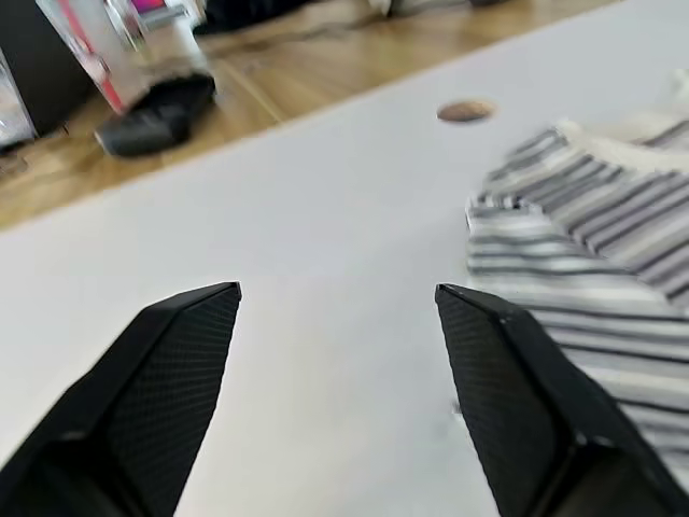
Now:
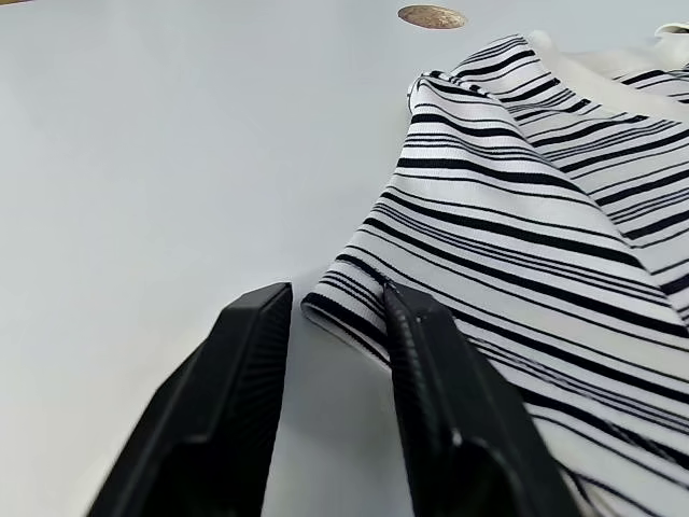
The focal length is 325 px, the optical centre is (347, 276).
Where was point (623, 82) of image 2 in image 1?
[652, 142]
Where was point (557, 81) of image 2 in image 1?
[591, 157]
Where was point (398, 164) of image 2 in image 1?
[472, 259]
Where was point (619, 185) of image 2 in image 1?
[661, 243]
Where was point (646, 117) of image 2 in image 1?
[674, 172]
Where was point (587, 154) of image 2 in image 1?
[627, 218]
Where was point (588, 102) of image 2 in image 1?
[618, 169]
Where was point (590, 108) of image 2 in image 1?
[621, 174]
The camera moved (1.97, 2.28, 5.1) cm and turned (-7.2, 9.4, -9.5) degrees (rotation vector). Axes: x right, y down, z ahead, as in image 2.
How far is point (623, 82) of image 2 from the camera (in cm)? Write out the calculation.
Match in image 1: (652, 142)
Lens distortion: small
With the camera's turn undone = (652, 142) rotated by (7.2, -9.4, 9.5) degrees = (594, 158)
Shift in y = 158 - 82 = 76 px
Pixels from centre = 158 - 276 = -118 px
Depth = (focal length × move down - pixels from centre × move ahead) / shift = (325 × 2.28 - (-118) × 5.1) / 76 = (741 - (-601.8)) / 76 = 1342.8 / 76 = 17.7 cm
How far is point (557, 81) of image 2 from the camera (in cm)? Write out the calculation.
Match in image 1: (591, 157)
Lens distortion: small
With the camera's turn undone = (591, 157) rotated by (7.2, -9.4, 9.5) degrees = (543, 160)
Shift in y = 160 - 81 = 79 px
Pixels from centre = 160 - 276 = -116 px
Depth = (focal length × move down - pixels from centre × move ahead) / shift = (325 × 2.28 - (-116) × 5.1) / 79 = (741 - (-591.6)) / 79 = 1332.6 / 79 = 16.9 cm
